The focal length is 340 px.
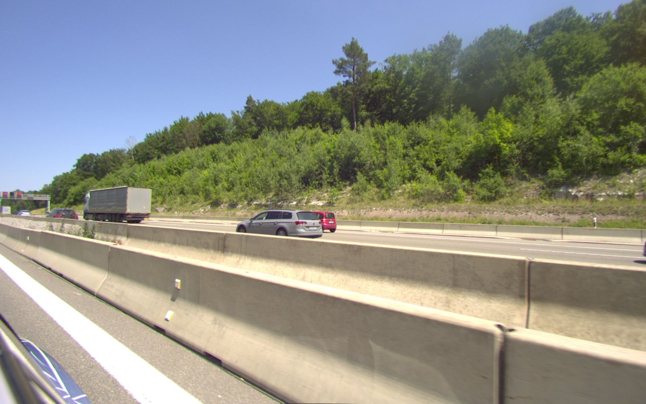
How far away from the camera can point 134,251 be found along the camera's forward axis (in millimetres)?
10604

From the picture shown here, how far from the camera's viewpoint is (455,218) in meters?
27.8

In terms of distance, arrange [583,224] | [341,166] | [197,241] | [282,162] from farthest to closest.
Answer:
[282,162] > [341,166] > [583,224] > [197,241]

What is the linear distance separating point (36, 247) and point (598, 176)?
34.3 meters

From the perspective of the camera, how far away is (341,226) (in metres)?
12.2

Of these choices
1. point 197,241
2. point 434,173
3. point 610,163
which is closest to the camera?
point 197,241

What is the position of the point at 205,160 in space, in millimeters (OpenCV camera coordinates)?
(-25073, -8737, 74579)

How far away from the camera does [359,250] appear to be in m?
12.5

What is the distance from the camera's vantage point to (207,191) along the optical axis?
194ft

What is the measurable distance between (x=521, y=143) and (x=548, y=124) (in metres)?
2.76

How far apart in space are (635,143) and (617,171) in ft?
8.55

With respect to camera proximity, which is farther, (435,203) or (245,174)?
(245,174)

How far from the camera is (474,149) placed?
31156 millimetres

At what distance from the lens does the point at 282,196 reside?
157 ft

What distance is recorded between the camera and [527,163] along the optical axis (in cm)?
3049

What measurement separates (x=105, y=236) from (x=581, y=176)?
32.6m

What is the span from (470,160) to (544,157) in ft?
21.8

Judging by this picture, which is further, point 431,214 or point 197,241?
point 431,214

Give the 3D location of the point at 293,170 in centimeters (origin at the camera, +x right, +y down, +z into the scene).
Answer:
(-328, -388, 4473)

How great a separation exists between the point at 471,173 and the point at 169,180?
65425 mm

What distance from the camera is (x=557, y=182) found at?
88.0ft

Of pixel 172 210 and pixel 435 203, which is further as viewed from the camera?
pixel 172 210

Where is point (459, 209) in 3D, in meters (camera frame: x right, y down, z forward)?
(12.22, 0.73, 29.02)
